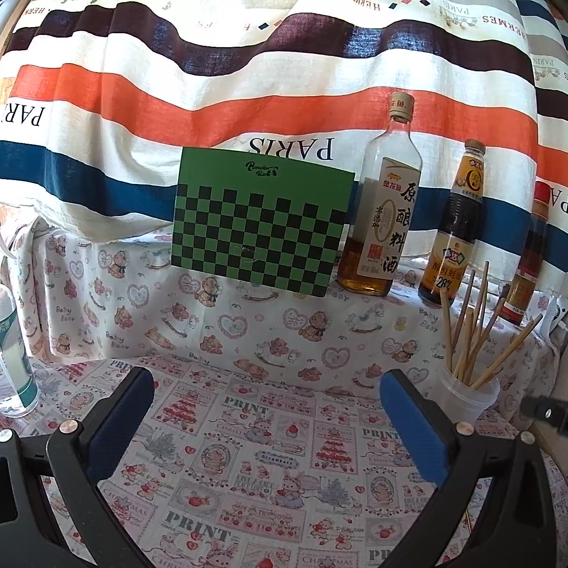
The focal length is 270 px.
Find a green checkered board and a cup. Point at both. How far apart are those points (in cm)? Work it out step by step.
Green checkered board: at (269, 239), depth: about 26.2 cm
Cup: at (461, 403), depth: about 22.3 cm
Gap across the image: about 28.1 cm
Depth gap = 26.2 - 22.3 = 3.9 cm
Straight-line distance = sqrt(gap across the image^2 + depth gap^2) = sqrt(28.1^2 + 3.9^2) = 28.4 cm
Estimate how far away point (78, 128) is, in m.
0.259
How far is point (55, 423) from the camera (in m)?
0.200
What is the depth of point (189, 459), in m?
0.215
